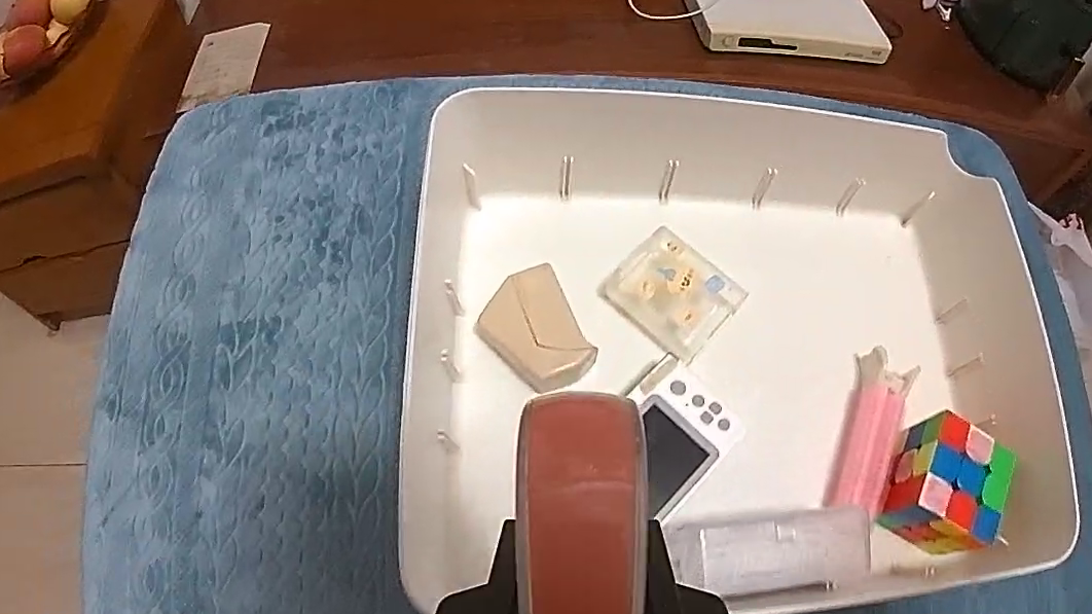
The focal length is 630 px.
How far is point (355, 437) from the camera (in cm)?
30.0
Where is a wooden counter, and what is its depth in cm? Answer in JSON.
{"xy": [423, 11], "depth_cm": 79.2}
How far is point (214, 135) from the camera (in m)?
0.354
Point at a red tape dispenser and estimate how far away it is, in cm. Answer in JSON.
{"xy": [582, 515], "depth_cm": 7.5}
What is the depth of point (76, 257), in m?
0.753
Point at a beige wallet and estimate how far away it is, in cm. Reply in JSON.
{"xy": [538, 322], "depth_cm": 30.3}
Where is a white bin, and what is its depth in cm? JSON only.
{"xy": [423, 268], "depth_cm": 24.8}
